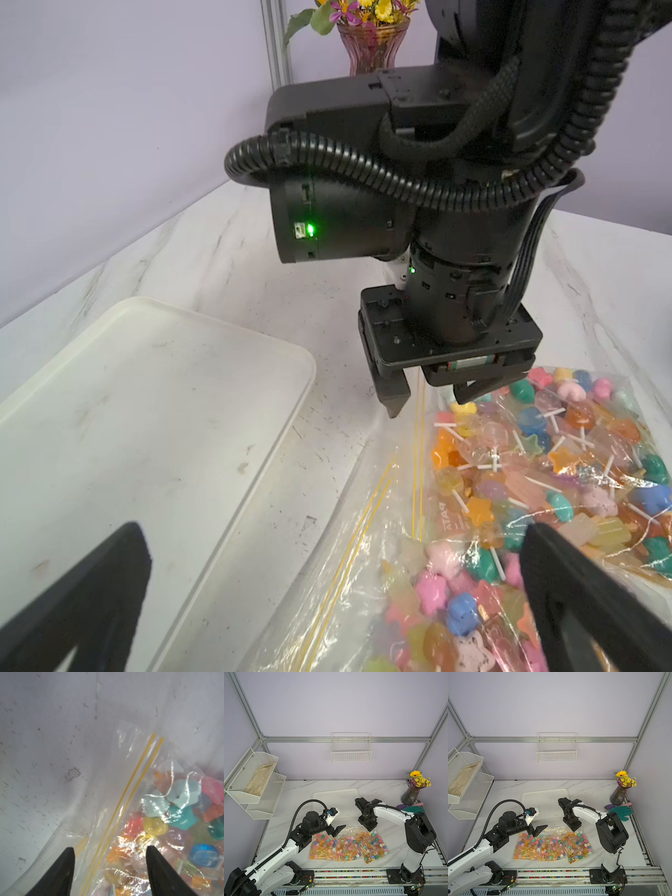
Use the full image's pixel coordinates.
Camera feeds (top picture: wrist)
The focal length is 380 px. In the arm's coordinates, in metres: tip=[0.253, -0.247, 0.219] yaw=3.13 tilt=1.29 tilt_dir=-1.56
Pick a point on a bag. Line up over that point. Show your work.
Bag: pixel (369, 525)
Spot straight below the gripper: (358, 671)
Gap right in the image ≈ 0.010 m
Gap up in the image ≈ 0.080 m
Image right, in the arm's axes = (cos(yaw), sin(yaw)) = (cos(3.13), sin(3.13)) = (-1.000, 0.012)
Image up, in the arm's axes = (-sin(yaw), cos(yaw)) = (-0.012, -1.000)
Move = gap right × image right + gap up × image up = 0.010 × (-1.000, 0.012) + 0.080 × (-0.012, -1.000) = (-0.011, -0.080) m
New position = tip + move = (0.253, -0.247) + (-0.011, -0.080) = (0.242, -0.327) m
Length of the move = √((-0.011)² + (-0.080)²) = 0.081 m
Lined up before the move (within 0.02 m)? 0.081 ≥ 0.02, so no
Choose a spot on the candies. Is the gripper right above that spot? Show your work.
Candies: pixel (568, 455)
Spot straight below the gripper: (358, 671)
Gap right in the image ≈ 0.180 m
Gap up in the image ≈ 0.129 m
Image right, in the arm's axes = (cos(yaw), sin(yaw)) = (cos(3.13), sin(3.13)) = (-1.000, 0.012)
Image up, in the arm's axes = (-sin(yaw), cos(yaw)) = (-0.012, -1.000)
Move = gap right × image right + gap up × image up = 0.180 × (-1.000, 0.012) + 0.129 × (-0.012, -1.000) = (-0.182, -0.127) m
New position = tip + move = (0.253, -0.247) + (-0.182, -0.127) = (0.071, -0.374) m
Length of the move = √((-0.182)² + (-0.127)²) = 0.222 m
Lined up (within 0.02 m)? 0.222 ≥ 0.02, so no
